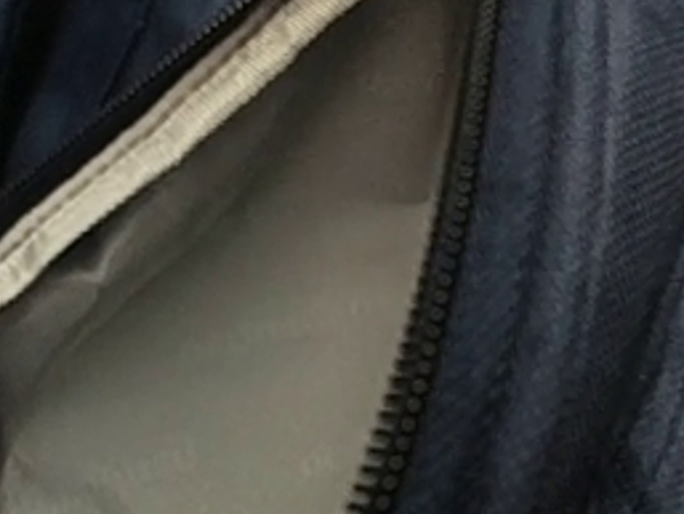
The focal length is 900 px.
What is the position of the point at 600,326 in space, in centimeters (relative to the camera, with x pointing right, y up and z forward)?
(2.7, -0.7, 9.1)

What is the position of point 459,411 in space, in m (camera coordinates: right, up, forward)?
(0.012, -0.015, 0.087)

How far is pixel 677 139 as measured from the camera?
0.101 metres

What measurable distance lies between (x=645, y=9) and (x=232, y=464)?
0.130 m

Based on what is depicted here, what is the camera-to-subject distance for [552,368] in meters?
0.088

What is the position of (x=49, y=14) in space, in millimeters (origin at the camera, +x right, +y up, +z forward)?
(-72, 63, 214)

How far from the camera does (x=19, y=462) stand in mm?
184

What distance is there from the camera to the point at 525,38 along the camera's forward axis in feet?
0.334

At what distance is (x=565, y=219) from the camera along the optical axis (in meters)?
0.092

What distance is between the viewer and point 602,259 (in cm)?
9.2

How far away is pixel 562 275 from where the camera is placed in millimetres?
90

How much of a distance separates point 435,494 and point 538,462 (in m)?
0.011

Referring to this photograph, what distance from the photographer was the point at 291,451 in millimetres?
188

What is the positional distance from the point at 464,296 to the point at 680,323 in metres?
0.027

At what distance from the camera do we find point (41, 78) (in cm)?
22.0

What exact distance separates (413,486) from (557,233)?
0.098 ft
